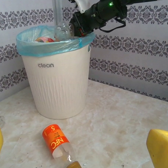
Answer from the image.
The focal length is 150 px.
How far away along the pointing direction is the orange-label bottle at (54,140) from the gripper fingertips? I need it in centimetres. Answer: About 22.1 cm.
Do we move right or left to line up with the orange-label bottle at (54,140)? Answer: Left.
